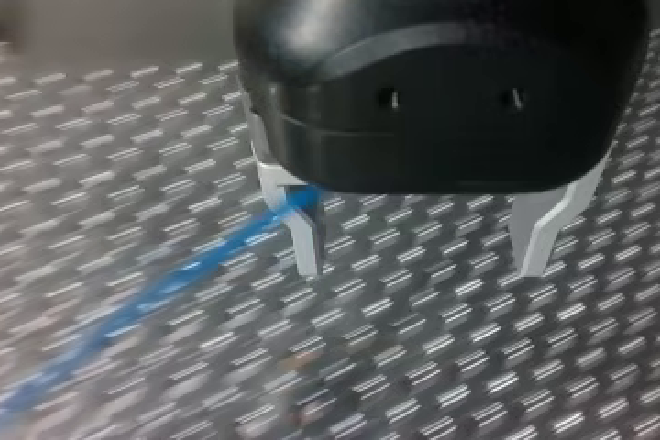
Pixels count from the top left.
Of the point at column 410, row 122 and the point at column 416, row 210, the point at column 410, row 122 is higher.
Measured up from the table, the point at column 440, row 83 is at 14.8 cm.
